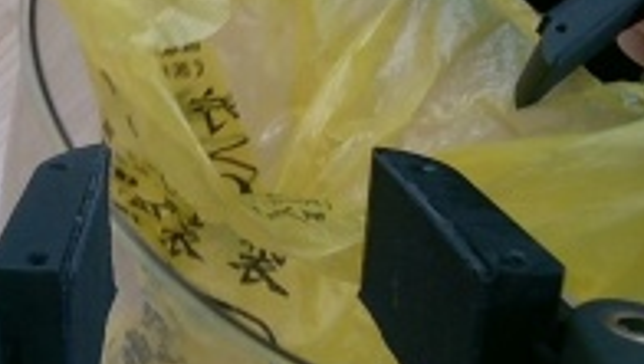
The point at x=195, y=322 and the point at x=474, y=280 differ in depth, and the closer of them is the point at x=474, y=280.
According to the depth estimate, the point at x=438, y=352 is 8.7 cm from the camera.
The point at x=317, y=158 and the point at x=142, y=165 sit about 7.2 cm from each other.
